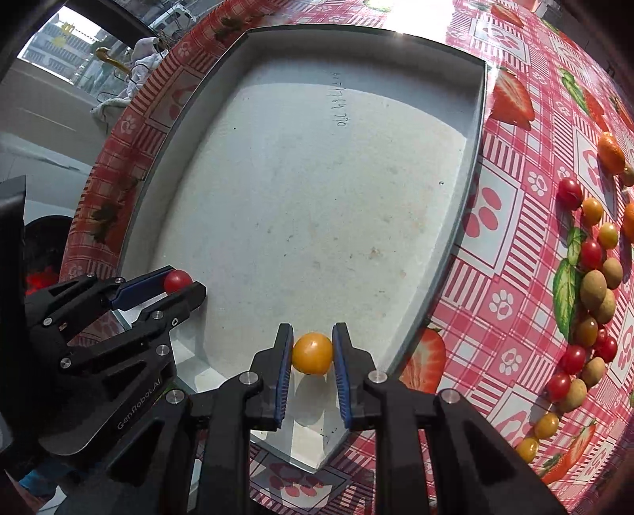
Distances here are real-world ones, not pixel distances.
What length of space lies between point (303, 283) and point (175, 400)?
0.096 m

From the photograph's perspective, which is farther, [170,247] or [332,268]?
[170,247]

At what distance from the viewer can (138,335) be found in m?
0.095

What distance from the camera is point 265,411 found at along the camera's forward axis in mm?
67

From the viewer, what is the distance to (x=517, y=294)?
0.109m

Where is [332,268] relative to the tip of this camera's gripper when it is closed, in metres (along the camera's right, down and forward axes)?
(0.011, -0.037, 0.009)

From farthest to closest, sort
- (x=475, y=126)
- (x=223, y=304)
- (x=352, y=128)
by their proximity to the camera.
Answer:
(x=223, y=304), (x=352, y=128), (x=475, y=126)

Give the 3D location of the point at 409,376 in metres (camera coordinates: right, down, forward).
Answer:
(0.058, 0.063, 0.126)

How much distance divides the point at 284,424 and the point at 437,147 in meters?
0.202

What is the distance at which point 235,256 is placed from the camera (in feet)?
0.511

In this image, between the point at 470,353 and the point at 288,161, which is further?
the point at 288,161

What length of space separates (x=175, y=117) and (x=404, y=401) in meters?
0.264

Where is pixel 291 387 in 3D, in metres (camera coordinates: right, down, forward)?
(-0.013, 0.075, 0.143)

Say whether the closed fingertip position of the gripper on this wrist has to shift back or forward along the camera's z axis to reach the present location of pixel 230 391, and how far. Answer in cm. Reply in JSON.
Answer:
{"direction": "back", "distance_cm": 5.9}

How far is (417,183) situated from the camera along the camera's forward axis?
0.126 m

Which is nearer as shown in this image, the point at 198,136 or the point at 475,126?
the point at 475,126

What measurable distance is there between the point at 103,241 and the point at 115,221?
0.024 metres

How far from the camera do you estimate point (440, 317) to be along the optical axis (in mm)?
123

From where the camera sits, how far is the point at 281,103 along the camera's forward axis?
152 millimetres

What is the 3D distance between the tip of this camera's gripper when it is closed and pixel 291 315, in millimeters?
22

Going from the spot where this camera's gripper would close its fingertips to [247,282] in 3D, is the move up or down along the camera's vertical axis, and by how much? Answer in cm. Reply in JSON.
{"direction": "up", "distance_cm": 2.9}

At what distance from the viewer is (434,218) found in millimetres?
123

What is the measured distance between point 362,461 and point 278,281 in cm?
14.0

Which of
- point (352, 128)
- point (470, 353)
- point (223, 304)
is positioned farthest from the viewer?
point (223, 304)

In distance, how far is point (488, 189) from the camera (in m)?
0.116

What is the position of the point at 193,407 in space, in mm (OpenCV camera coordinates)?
(-40, 46, 66)

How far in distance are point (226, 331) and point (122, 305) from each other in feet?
0.249
